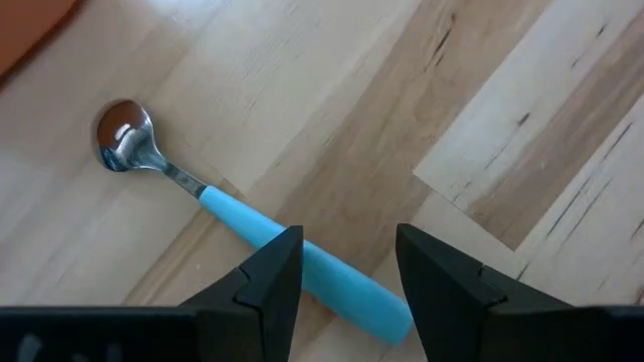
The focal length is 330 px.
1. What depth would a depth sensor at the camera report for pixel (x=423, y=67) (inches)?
Approximately 5.0 inches.
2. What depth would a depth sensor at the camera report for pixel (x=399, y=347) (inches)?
Approximately 4.4 inches.
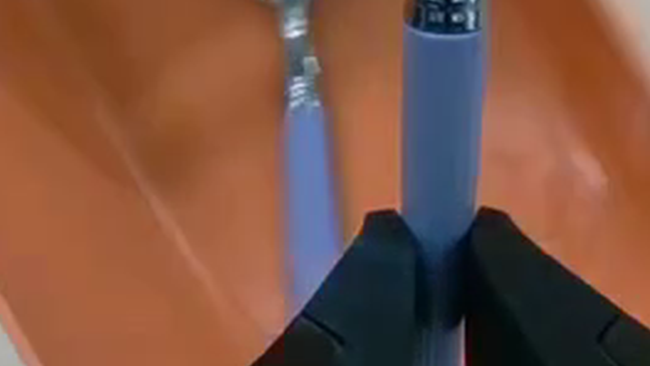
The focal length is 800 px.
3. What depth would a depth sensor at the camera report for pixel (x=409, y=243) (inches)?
Approximately 3.6 inches.
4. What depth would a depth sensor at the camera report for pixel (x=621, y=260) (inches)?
Approximately 8.6 inches.
